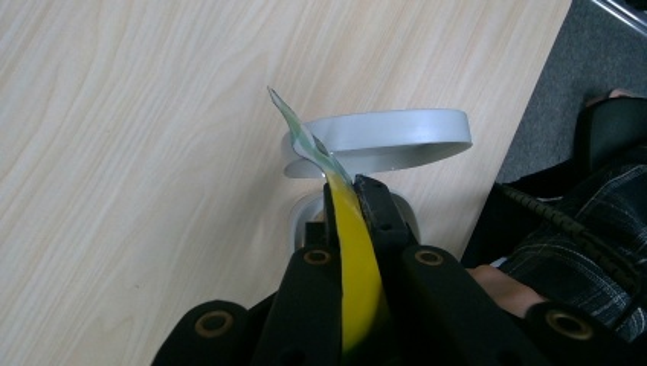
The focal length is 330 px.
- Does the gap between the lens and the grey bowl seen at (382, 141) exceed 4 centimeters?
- Yes
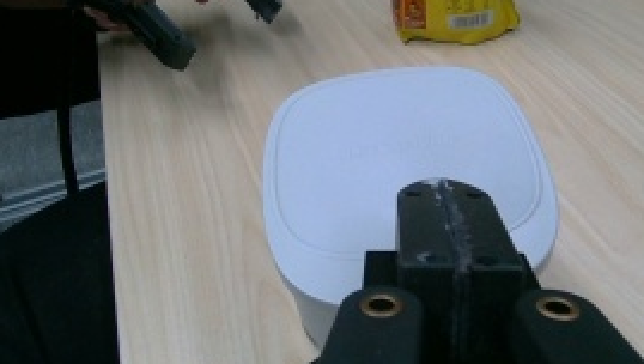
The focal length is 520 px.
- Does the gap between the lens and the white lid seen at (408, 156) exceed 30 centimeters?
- No
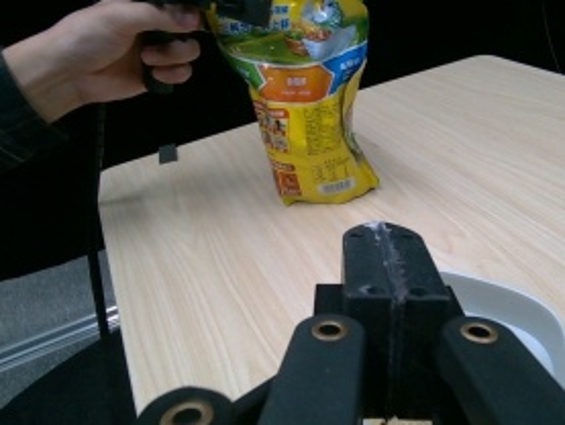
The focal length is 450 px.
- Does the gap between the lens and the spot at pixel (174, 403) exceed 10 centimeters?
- No
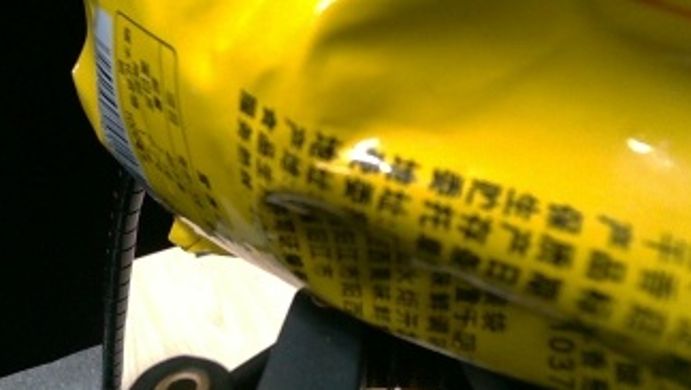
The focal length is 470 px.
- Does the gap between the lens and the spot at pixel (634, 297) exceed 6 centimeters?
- No
